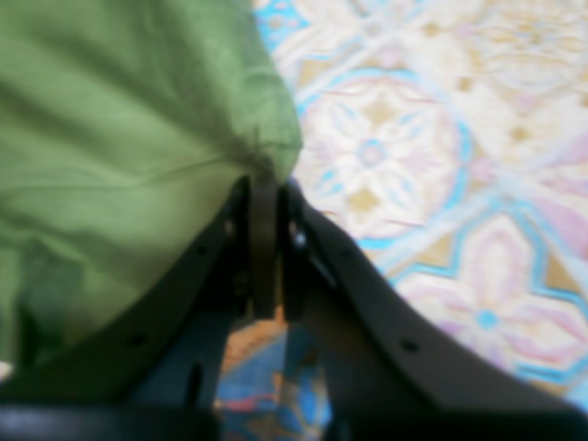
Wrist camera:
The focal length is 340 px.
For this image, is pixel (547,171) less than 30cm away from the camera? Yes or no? Yes.
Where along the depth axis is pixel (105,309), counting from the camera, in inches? 5.9
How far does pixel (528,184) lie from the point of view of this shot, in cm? 15.5
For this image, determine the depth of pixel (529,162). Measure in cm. 15.6
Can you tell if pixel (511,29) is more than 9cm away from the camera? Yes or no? Yes.
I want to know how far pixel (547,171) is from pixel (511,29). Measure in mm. 70
